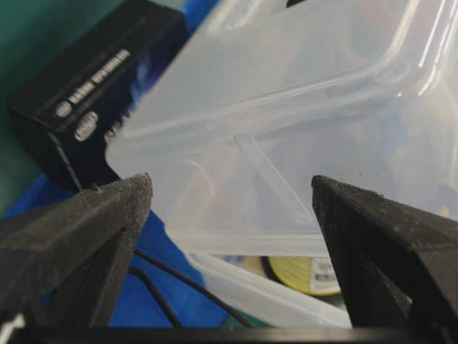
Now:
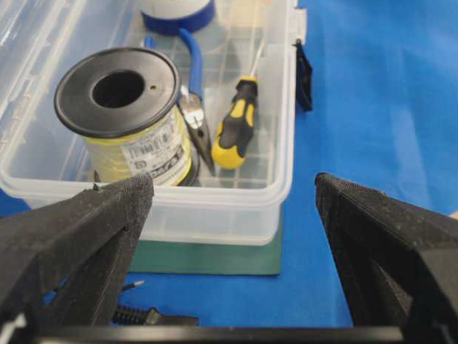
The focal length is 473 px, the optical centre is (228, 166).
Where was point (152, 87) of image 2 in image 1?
hidden
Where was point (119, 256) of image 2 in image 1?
on the gripper
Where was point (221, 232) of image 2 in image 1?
out of view
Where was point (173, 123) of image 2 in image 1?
hidden
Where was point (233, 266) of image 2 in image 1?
out of view
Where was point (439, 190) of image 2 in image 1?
out of view
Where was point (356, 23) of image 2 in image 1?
out of view
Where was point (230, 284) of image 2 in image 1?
out of view
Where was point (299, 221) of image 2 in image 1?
out of view
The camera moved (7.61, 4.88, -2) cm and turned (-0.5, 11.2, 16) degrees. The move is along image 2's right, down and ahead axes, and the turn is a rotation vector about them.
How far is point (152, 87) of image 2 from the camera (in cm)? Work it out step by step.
Match in image 1: hidden, so can't triangulate
Depth by eye ≈ 31.0 cm
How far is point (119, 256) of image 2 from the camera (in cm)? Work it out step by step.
Match in image 1: it moves with the camera, so can't triangulate
Depth by eye ≈ 13.8 cm
